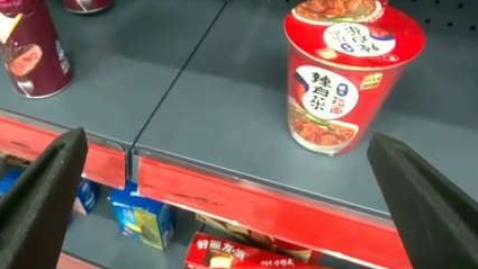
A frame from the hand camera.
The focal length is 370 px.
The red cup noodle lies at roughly twenty-six centimetres from the camera.
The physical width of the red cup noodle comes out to nine centimetres.
